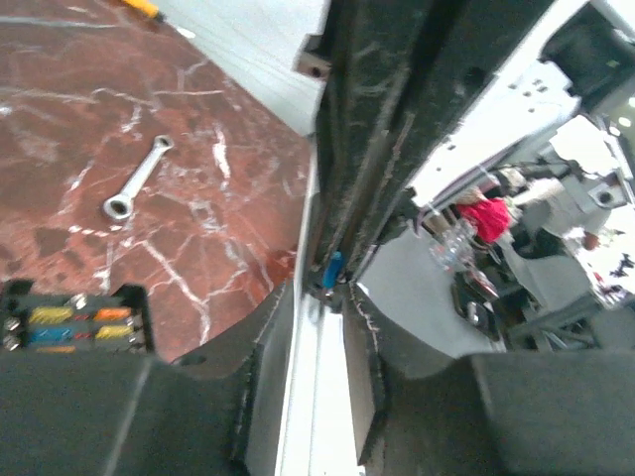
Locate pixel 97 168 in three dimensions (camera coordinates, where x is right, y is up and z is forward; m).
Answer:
(-0.199, 0.064, 0.348)

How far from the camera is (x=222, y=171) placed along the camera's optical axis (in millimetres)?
474

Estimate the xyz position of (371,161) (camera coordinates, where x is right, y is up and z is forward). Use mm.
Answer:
(17, 26, 127)

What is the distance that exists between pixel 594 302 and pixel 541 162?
196.4cm

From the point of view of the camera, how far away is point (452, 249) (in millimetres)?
809

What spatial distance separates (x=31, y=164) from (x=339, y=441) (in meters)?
0.358

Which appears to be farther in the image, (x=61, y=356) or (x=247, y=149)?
(x=247, y=149)

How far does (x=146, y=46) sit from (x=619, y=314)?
2631mm

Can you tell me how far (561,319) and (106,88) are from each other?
2771 mm

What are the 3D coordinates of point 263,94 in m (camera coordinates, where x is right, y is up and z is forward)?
(-0.093, 0.244, 0.653)

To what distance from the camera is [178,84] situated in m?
0.507

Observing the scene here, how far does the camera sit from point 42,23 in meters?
0.398

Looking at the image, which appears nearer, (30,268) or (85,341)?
(85,341)

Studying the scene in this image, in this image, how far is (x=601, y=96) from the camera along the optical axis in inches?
14.42

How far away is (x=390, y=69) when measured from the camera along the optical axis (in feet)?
0.375

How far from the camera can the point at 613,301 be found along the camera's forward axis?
2.202 meters

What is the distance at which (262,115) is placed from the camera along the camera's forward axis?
625 mm

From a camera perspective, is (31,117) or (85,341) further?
(31,117)

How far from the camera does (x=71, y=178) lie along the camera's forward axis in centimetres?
32.4

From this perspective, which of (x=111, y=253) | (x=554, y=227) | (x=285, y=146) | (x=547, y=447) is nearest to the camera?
(x=547, y=447)

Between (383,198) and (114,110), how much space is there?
0.381 meters

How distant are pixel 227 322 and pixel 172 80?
1.108 ft

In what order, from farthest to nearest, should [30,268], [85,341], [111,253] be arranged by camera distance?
[111,253] > [30,268] > [85,341]
